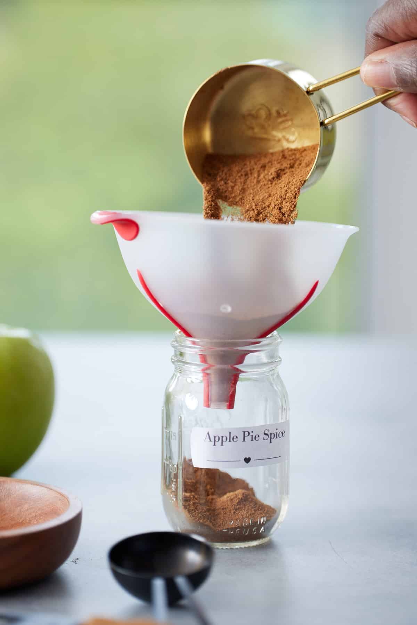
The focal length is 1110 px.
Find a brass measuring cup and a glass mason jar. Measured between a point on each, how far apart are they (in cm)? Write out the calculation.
Brass measuring cup: at (263, 113), depth ≈ 69.8 cm
Glass mason jar: at (225, 440), depth ≈ 61.3 cm
Gap in the image plane ≈ 19.8 cm
Depth gap = 69.8 - 61.3 = 8.5 cm
Straight-line distance = sqrt(gap in the image plane^2 + depth gap^2) = sqrt(19.8^2 + 8.5^2) = 21.5 cm
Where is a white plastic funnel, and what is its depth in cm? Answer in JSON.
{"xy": [226, 272], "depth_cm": 58.4}
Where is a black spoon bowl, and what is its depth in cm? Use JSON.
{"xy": [160, 563], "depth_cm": 56.1}
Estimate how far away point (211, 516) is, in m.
0.626
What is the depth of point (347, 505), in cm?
70.6
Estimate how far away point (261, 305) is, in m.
0.603
